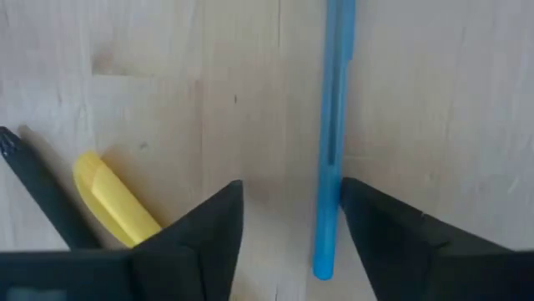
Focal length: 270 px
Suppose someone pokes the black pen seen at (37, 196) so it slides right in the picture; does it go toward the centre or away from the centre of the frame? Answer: Toward the centre.
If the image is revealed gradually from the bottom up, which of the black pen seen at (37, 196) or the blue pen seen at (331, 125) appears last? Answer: The blue pen.
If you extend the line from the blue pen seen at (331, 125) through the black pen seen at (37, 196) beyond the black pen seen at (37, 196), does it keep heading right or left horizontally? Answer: Left.
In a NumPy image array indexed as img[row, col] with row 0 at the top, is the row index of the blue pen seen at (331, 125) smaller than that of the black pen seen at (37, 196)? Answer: Yes.
